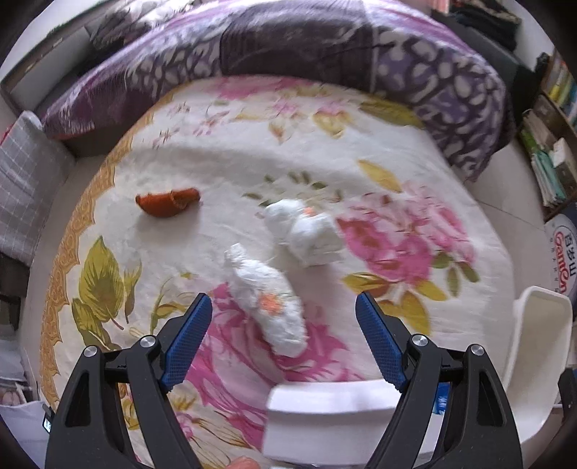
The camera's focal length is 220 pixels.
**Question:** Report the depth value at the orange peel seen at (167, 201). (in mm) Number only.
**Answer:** 191

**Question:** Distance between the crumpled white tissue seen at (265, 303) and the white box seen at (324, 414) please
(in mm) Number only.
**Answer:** 83

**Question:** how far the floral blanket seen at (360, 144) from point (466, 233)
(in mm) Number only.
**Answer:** 148

